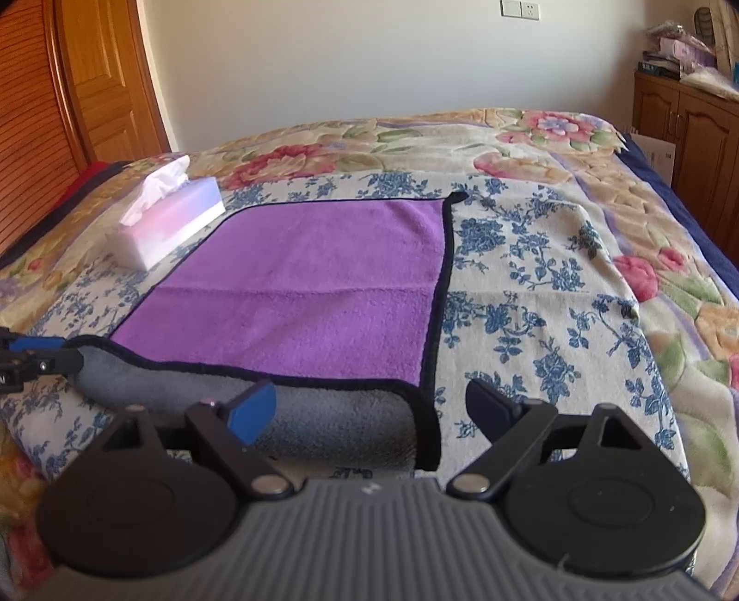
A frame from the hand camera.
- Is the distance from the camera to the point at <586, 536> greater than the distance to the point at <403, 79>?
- no
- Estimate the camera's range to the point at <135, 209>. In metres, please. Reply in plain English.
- Around 0.328 metres.
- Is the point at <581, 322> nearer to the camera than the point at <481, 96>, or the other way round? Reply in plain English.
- The point at <581, 322>.
